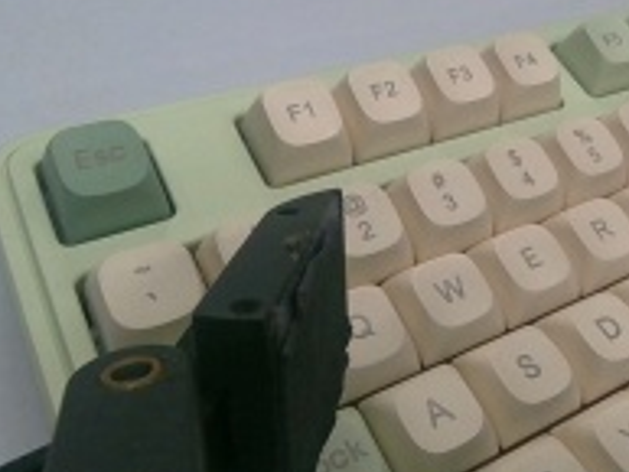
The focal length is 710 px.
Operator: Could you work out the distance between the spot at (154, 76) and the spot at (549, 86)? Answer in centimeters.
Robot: 10.8
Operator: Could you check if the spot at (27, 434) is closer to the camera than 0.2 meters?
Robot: Yep
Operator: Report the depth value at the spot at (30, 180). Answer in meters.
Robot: 0.139
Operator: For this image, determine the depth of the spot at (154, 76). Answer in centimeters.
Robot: 20.4
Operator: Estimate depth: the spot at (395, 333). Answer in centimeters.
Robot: 12.0
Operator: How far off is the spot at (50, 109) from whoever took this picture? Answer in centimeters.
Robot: 19.4
